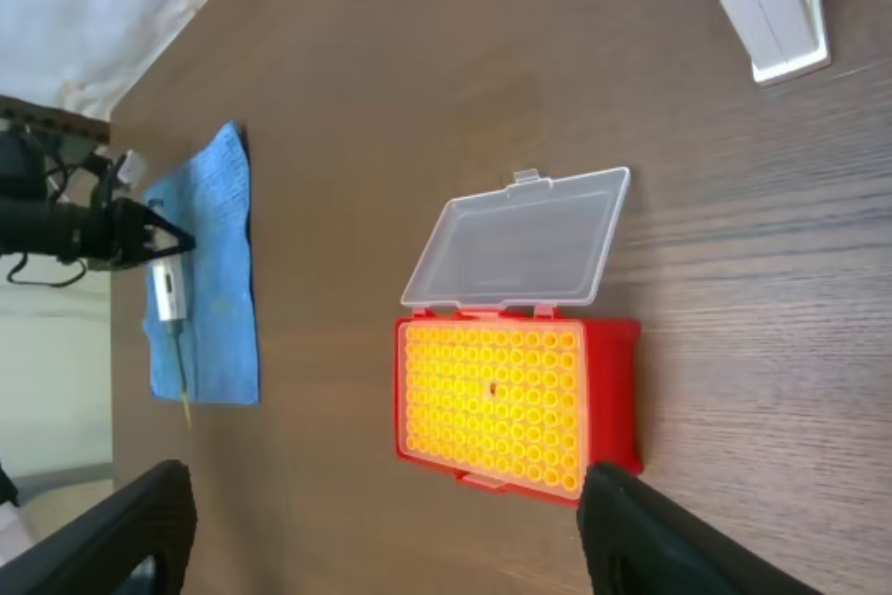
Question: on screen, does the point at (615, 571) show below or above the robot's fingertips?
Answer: Below

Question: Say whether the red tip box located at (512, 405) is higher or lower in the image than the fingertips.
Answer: Higher

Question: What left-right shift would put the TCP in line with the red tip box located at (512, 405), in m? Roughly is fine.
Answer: Right: 0.06 m

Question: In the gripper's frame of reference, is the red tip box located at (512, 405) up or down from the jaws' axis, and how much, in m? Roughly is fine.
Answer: Down: 0.10 m

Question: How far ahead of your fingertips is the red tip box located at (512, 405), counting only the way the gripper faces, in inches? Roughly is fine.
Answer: 6 in

